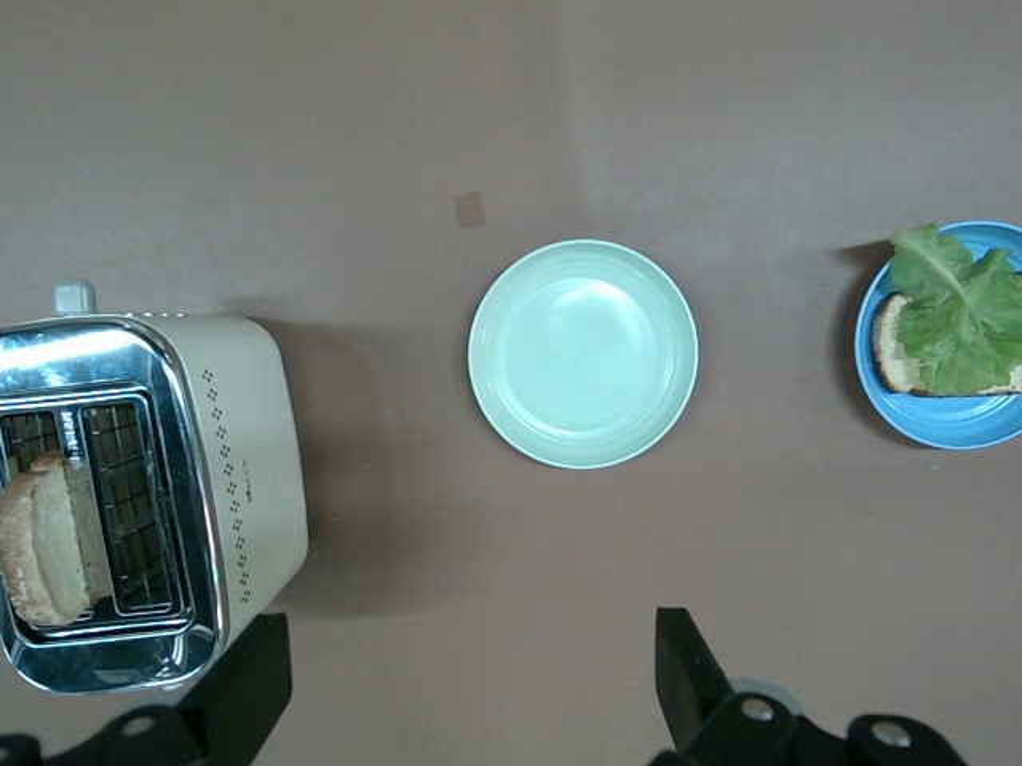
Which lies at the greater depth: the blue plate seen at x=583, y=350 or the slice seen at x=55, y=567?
the blue plate
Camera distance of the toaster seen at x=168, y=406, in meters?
0.386m
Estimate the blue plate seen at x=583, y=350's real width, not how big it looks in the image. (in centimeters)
20.1cm
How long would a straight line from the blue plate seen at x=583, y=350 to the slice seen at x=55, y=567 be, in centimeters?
41.2cm
